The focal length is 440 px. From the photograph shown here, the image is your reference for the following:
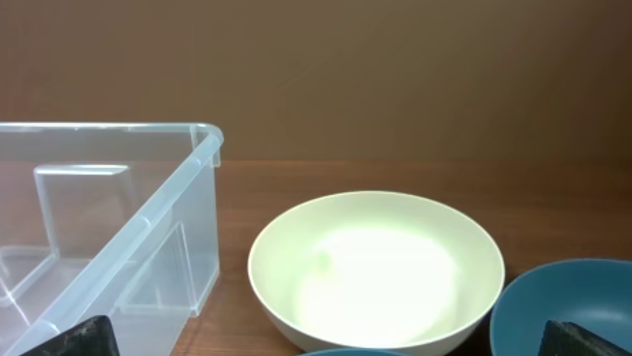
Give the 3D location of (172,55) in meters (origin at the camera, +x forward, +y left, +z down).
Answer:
(0.591, 0.187, -0.162)

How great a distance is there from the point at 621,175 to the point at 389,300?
15.53 inches

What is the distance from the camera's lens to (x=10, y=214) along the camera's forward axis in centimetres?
44.8

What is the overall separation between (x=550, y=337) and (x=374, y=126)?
1.730ft

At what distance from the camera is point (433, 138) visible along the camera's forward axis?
60.4cm

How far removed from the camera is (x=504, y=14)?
1.711 ft

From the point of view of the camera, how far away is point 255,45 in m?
0.574

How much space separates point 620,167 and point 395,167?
0.303 metres

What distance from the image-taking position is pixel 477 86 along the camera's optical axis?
565mm

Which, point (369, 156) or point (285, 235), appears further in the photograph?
point (369, 156)

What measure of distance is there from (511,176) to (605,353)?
1.746ft

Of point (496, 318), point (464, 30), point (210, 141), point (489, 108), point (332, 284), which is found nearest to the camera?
point (496, 318)

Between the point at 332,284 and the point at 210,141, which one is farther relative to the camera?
the point at 332,284

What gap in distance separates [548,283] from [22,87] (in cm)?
69.5

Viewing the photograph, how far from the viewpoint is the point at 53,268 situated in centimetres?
44.0

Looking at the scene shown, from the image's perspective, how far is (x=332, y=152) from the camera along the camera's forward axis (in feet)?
2.067

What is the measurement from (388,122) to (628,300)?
0.353 meters

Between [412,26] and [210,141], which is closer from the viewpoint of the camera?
[210,141]

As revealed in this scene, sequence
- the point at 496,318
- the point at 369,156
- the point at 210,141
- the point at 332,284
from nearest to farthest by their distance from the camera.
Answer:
the point at 496,318
the point at 210,141
the point at 332,284
the point at 369,156

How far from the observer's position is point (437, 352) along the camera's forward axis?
28.3cm

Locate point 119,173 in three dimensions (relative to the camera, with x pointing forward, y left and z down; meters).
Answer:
(0.405, 0.175, -0.004)

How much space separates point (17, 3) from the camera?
584 millimetres

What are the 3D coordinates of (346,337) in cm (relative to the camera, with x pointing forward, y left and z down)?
(33.9, -2.3, 12.3)
